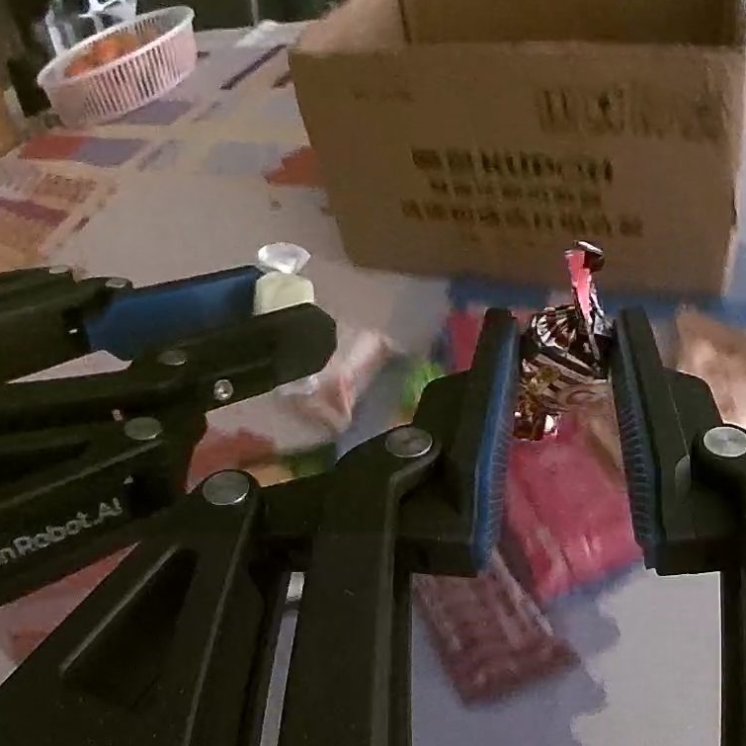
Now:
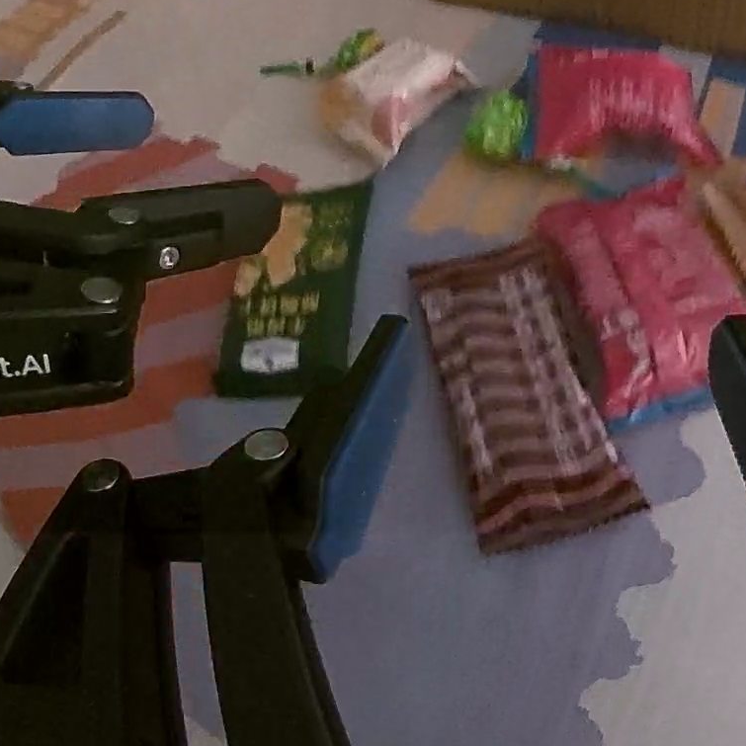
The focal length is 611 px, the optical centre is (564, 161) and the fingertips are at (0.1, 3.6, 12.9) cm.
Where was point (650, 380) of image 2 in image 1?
[567, 574]
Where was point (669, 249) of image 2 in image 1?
[569, 475]
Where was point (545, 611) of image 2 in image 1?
[520, 738]
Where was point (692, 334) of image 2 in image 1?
[593, 537]
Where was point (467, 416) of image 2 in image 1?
[439, 615]
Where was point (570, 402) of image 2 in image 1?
[510, 596]
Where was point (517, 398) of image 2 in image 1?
[471, 600]
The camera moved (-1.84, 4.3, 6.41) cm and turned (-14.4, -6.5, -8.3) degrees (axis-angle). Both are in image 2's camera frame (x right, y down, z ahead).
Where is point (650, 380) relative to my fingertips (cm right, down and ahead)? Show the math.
In image 1: (567, 574)
Lens distortion: too large to triangulate
Estimated depth ≈ 16.6 cm
Right of the camera ≈ 2.5 cm
Down from the camera ≈ 6.3 cm
Offset = (right, down, depth) - fingertips = (2.5, 6.3, 16.6) - (0.1, 3.6, 12.9) = (2.4, 2.7, 3.7) cm
Between the fingers? no
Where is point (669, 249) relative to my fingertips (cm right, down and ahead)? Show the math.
In image 1: (569, 475)
Lens distortion: too large to triangulate
Estimated depth ≈ 18.8 cm
Right of the camera = (x - centre x) · depth / focal length = (669 - 564) · 18.8 / 611 = 3.2 cm
Down from the camera = (y - centre y) · depth / focal length = (249 - 161) · 18.8 / 611 = 2.7 cm
Offset = (right, down, depth) - fingertips = (3.2, 2.7, 18.8) - (0.1, 3.6, 12.9) = (3.1, -0.9, 5.9) cm
Between the fingers? no
